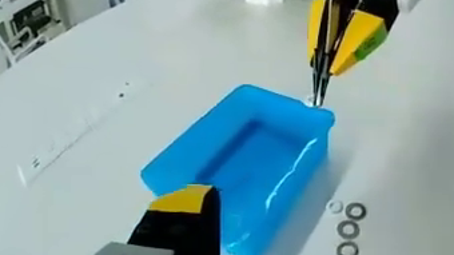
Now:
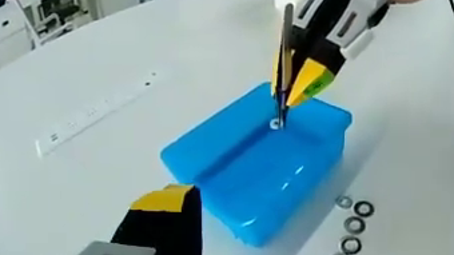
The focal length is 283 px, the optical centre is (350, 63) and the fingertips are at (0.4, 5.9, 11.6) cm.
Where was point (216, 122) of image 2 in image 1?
[195, 133]
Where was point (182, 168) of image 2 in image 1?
[163, 186]
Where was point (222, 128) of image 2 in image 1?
[201, 140]
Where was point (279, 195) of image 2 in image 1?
[268, 204]
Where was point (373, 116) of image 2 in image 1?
[357, 114]
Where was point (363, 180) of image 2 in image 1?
[352, 182]
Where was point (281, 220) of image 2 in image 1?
[271, 232]
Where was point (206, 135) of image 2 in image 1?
[185, 148]
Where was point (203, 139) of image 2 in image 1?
[182, 153]
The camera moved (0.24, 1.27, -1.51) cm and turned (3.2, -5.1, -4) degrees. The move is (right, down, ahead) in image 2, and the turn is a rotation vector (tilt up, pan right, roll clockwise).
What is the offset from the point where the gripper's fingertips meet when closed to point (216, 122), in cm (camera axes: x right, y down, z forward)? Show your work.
Same point in image 1: (195, 133)
Lens distortion: too large to triangulate
Depth: about 27.0 cm
Right of the camera: about -14.1 cm
Down from the camera: about 6.2 cm
From the fingertips = (right, down, depth) - fingertips = (-14.1, 6.2, 27.0) - (0.4, 5.9, 11.6) = (-14.5, 0.3, 15.4) cm
Is that point where the fingertips would close? no
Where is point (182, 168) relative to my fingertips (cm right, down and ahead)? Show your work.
Same point in image 1: (163, 186)
Lens distortion: too large to triangulate
Depth: about 23.0 cm
Right of the camera: about -16.7 cm
Down from the camera: about 10.4 cm
From the fingertips = (right, down, depth) - fingertips = (-16.7, 10.4, 23.0) - (0.4, 5.9, 11.6) = (-17.1, 4.5, 11.4) cm
Is that point where the fingertips would close? no
